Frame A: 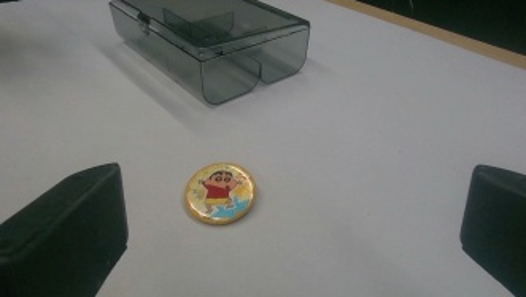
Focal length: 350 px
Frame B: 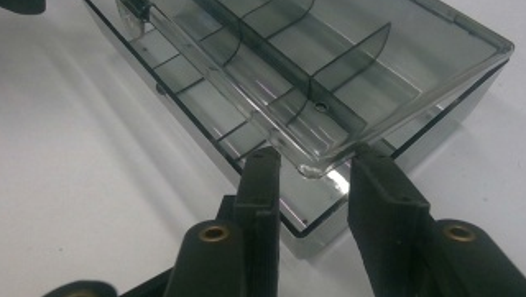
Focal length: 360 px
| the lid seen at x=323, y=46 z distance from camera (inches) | 8.6 |
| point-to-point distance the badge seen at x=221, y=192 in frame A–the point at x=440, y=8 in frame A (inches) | 75.3 |
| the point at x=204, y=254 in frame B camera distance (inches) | 2.4 |
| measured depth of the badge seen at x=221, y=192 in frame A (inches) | 8.2 |
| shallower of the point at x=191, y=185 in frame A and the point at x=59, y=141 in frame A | point at x=191, y=185 in frame A |
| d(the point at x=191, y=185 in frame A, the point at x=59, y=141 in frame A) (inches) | 4.6 |
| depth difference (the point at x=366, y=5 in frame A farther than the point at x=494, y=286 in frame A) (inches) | 16.0 |
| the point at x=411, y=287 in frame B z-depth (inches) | 3.0 |
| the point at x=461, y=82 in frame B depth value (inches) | 5.1 |
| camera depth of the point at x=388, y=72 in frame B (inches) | 8.1 |
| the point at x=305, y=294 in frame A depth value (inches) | 6.7 |
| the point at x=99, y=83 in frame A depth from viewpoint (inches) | 12.6 |
